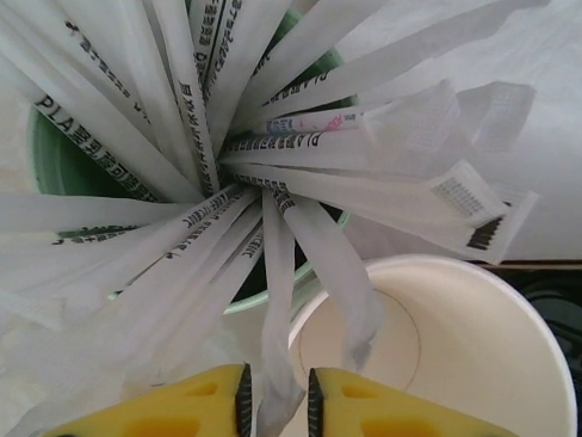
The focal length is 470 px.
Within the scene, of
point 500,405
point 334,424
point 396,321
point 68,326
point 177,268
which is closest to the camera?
point 334,424

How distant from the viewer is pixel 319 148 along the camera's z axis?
0.132 metres

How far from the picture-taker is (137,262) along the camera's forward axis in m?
0.133

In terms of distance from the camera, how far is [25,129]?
0.299 m

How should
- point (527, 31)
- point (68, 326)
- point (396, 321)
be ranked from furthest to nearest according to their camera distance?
point (527, 31) > point (396, 321) > point (68, 326)

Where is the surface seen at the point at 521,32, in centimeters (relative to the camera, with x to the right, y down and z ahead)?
(13.7, -11.0, 28.0)

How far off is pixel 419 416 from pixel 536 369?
93mm

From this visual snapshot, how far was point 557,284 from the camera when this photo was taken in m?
0.264

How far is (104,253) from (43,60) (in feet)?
0.180

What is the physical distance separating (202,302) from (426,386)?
0.448 feet

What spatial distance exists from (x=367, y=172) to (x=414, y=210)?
13 millimetres

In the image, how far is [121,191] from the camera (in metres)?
0.190

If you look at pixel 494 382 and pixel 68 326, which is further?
pixel 494 382

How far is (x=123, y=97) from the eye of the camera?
5.87 inches

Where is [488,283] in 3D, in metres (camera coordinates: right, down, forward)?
(0.058, 0.019, 0.138)

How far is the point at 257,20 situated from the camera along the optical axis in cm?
13.7

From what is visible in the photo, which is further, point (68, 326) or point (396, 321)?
point (396, 321)

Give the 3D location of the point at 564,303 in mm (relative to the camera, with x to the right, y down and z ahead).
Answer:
(158, 49, 273)

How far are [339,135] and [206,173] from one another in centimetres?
8.0

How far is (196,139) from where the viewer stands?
17.0 centimetres

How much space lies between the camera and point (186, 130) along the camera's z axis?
168 millimetres

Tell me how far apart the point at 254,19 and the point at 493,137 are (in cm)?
8.0

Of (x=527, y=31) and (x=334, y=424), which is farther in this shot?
(x=527, y=31)
